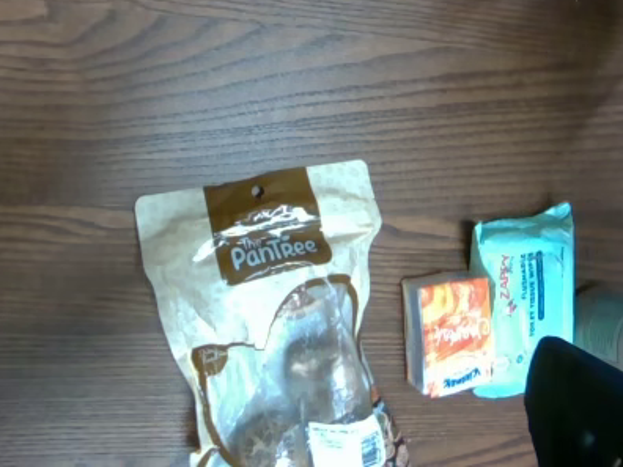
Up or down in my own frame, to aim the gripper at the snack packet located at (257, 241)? down
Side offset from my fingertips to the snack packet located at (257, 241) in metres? right by 0.007 meters
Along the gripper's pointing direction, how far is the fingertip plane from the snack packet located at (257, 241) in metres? ~0.193 meters
